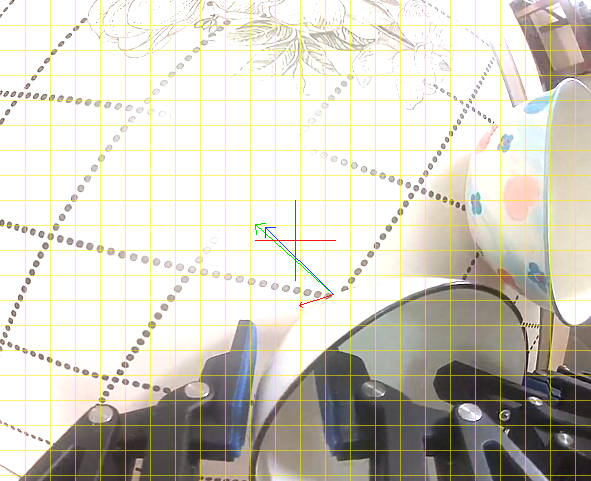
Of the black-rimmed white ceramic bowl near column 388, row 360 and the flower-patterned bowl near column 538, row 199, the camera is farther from the black-rimmed white ceramic bowl.
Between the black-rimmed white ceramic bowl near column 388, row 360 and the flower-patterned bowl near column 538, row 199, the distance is 3.9 inches.
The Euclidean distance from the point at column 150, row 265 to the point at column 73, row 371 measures 2.6 inches.
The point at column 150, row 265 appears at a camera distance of 4.6 inches.
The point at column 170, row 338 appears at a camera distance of 4.7 inches.
